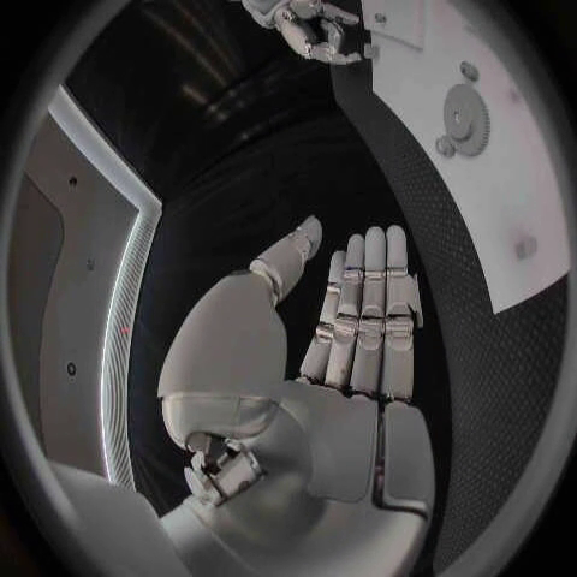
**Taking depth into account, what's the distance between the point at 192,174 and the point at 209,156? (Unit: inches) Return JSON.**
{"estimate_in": 9.7}

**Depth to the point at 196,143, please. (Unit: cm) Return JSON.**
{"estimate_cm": 95.9}

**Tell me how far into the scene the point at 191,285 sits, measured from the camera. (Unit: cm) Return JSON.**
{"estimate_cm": 84.4}

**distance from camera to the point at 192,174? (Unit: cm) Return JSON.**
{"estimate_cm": 121.1}

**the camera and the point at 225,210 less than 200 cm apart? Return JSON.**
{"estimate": true}

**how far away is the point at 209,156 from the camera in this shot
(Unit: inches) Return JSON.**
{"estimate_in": 43.8}

